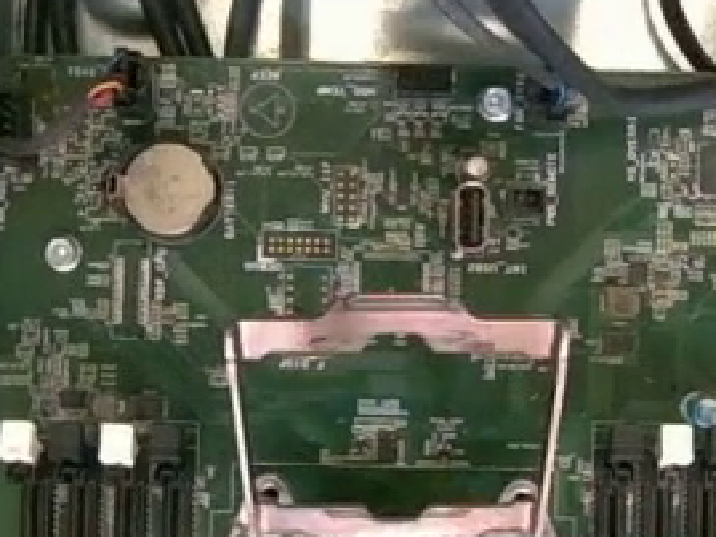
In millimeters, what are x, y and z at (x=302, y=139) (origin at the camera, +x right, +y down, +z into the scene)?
(-12, -28, 236)

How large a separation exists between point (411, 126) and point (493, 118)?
0.018m

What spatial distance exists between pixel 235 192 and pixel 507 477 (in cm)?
8.7

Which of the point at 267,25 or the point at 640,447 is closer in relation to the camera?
the point at 640,447

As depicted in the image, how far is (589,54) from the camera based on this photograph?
250mm

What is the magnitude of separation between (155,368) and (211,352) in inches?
0.50

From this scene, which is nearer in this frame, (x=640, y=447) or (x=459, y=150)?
(x=640, y=447)

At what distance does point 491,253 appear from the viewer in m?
0.234

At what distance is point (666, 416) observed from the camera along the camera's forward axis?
23.0 centimetres

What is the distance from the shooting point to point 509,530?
221mm

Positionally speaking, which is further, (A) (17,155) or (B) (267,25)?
(B) (267,25)

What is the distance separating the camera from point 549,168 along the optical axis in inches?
9.25

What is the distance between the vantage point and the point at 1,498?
23.1 cm

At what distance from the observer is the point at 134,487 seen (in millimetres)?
226

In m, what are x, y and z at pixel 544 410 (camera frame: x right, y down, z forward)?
(0.041, 0.031, 0.231)

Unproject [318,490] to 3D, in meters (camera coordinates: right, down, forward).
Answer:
(-0.009, 0.049, 0.231)

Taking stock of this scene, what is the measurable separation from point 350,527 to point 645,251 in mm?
89

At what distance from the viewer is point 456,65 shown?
237 mm

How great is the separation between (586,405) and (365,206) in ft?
0.216

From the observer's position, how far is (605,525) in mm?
226

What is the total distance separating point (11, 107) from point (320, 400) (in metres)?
0.091
